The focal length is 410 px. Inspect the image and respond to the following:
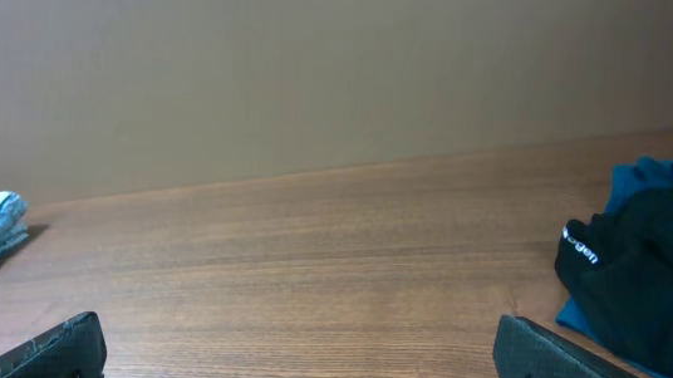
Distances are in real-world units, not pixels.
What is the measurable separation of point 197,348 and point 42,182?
0.573 meters

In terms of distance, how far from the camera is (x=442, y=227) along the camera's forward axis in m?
0.451

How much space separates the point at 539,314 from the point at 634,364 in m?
0.064

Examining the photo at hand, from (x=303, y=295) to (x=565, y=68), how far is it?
17.22 inches

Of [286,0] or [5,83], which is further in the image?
[5,83]

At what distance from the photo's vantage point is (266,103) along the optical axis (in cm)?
59.3

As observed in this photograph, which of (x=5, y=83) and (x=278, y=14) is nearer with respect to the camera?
(x=278, y=14)

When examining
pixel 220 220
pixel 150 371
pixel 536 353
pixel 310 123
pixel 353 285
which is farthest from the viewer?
pixel 310 123

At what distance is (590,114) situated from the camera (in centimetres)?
56.0

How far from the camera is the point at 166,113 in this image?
0.616 meters

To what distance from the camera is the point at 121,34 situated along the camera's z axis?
562 millimetres

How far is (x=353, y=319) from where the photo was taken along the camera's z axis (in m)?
0.351

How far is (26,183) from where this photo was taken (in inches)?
28.06

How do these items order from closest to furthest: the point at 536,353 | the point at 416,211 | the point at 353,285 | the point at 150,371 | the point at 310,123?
the point at 536,353, the point at 150,371, the point at 353,285, the point at 416,211, the point at 310,123

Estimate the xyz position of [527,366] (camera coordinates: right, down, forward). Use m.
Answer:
(0.039, 0.036, 0.086)

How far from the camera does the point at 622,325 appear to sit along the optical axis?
279 mm

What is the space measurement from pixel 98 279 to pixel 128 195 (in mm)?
254

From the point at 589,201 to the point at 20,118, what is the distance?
83.7 cm

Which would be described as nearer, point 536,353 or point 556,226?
point 536,353

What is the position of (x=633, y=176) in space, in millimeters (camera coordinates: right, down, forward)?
(293, -13, 421)

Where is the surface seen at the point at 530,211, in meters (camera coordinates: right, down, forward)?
(0.208, 0.024, 0.452)

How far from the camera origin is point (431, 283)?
0.376 metres

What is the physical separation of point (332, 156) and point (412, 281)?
0.947 feet
